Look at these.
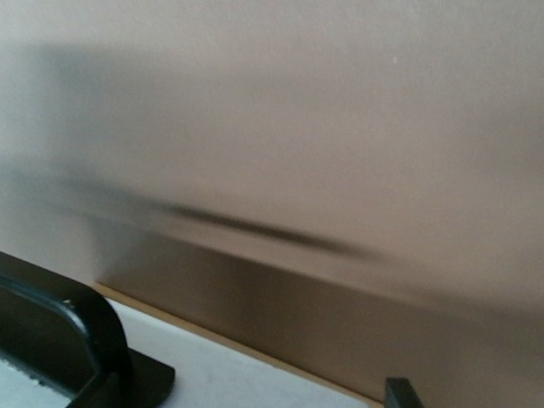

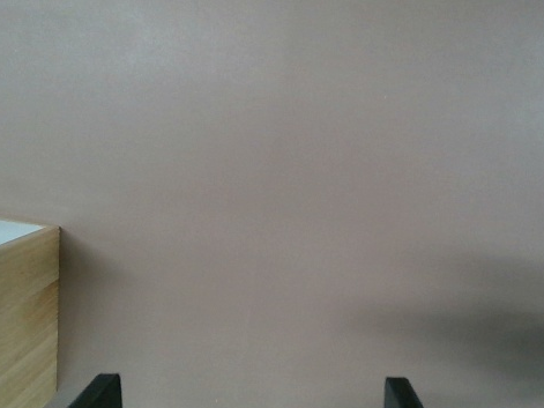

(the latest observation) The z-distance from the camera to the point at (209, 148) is 56.5 centimetres.
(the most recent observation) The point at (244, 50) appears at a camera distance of 53.9 centimetres.
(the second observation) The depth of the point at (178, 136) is 56.6 centimetres.
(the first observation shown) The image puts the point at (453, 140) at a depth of 21.6 centimetres.
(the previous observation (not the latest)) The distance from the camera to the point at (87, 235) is 41.6 centimetres.
